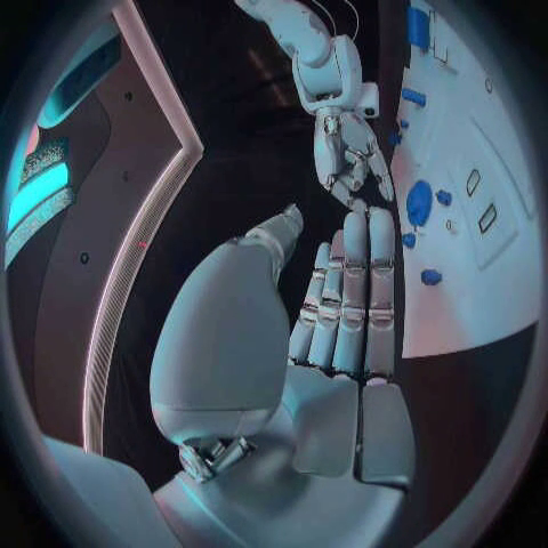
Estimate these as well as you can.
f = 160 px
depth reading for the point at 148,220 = 1.106 m
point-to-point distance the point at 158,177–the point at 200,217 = 0.744 m
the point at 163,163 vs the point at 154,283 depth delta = 0.191 m
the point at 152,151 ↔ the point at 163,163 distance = 0.168 m
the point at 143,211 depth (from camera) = 1.057 m
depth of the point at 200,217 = 1.067 m
